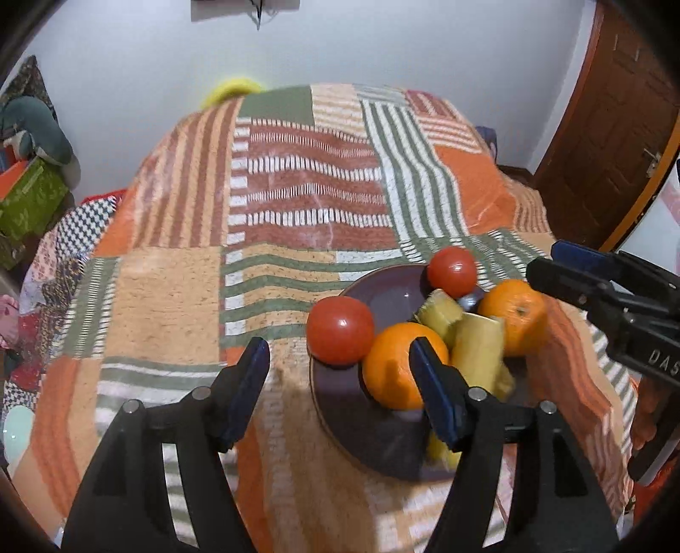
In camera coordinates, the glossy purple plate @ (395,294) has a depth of 225 mm.
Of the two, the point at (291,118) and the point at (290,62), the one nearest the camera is the point at (291,118).
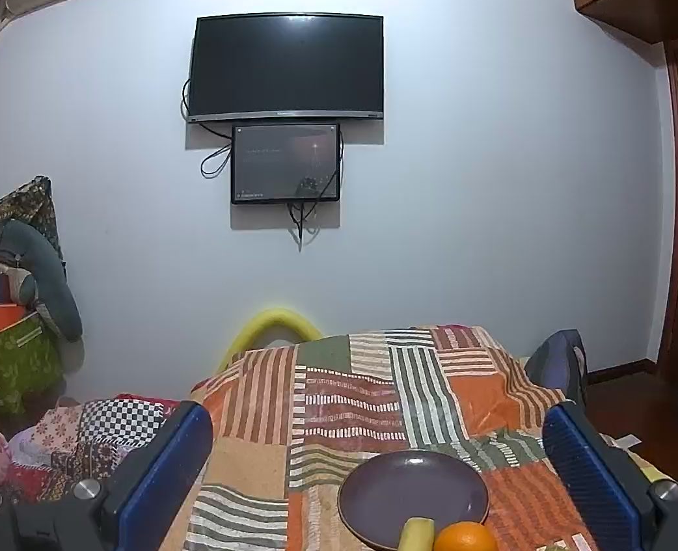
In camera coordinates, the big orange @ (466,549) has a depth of 308 mm.
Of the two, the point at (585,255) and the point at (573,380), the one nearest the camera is the point at (573,380).
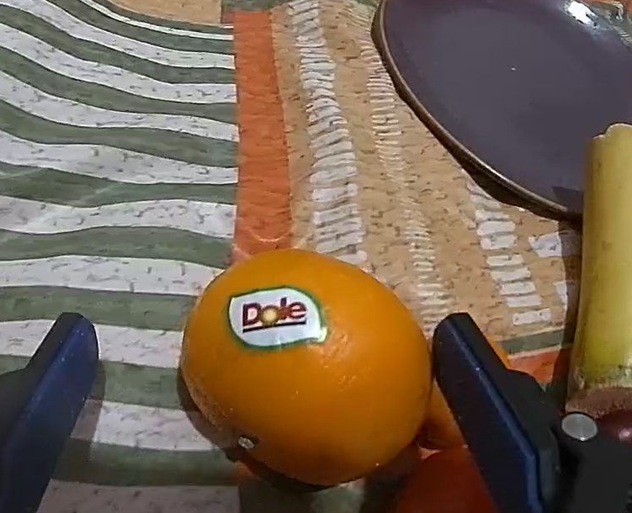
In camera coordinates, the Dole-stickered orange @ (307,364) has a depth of 98 mm.
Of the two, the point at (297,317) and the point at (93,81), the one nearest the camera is the point at (297,317).
